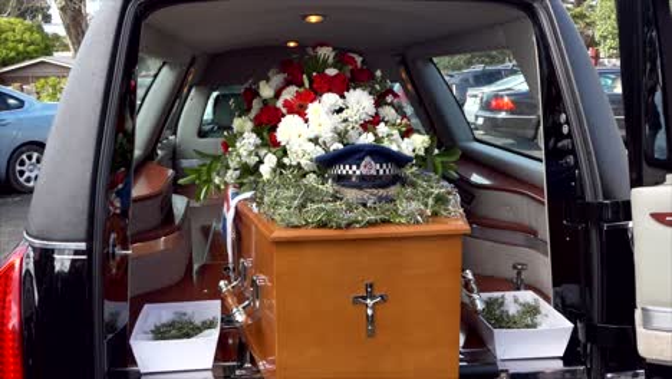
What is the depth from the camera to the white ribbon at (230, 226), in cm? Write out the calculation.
Edge pixels: (251, 191), (230, 272)
Actual size parallel to the image plane ~ 29.1 cm
Apparent size = sqrt((251 - 230)**2 + (272 - 191)**2) = 84 px
Focal length ~ 740 px
Depth = focal length * actual size / apparent size = 740 * 29.1 / 84 = 256.4 cm
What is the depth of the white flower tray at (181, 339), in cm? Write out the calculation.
Edge pixels: (129, 338), (218, 338)
Actual size parallel to the image plane ~ 24.0 cm
Apparent size = 218 - 129 = 89 px
Depth = focal length * actual size / apparent size = 740 * 24.0 / 89 = 199.6 cm
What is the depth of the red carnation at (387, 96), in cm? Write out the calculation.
Edge pixels: (376, 104), (395, 91)
Actual size parallel to the image plane ~ 8.3 cm
Apparent size = sqrt((395 - 376)**2 + (104 - 91)**2) = 23 px
Depth = focal length * actual size / apparent size = 740 * 8.3 / 23 = 267.0 cm
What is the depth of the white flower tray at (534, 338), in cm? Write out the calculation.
Edge pixels: (480, 325), (573, 325)
Actual size parallel to the image plane ~ 26.3 cm
Apparent size = 573 - 480 = 93 px
Depth = focal length * actual size / apparent size = 740 * 26.3 / 93 = 209.3 cm
